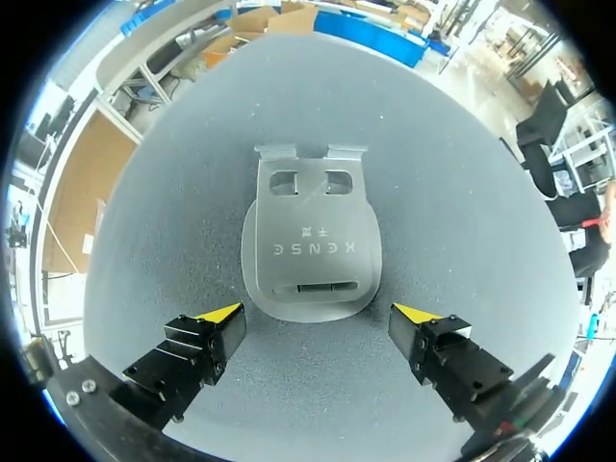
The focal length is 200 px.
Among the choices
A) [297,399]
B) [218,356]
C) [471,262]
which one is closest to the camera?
[218,356]

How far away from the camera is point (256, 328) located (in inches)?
4.44

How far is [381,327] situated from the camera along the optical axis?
0.119 metres

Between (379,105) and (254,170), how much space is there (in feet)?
0.397

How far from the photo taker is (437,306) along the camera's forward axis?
0.405ft

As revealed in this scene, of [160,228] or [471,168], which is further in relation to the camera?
[471,168]

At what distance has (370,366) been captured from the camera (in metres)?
0.114

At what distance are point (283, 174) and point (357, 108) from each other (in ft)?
0.313

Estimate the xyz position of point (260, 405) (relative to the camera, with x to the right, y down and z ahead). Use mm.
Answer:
(-41, 120, 104)

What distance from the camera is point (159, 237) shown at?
11.4 cm

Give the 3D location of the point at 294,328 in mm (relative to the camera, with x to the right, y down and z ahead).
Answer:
(-14, 55, 115)

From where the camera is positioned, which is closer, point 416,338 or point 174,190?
point 416,338

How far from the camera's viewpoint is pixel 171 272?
11.2 cm

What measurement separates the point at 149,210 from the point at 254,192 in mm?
90

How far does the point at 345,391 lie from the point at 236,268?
0.112m

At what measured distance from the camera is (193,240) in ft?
0.383

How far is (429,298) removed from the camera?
12.4 cm

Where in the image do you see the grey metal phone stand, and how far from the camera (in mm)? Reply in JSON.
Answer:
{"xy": [308, 250], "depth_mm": 100}
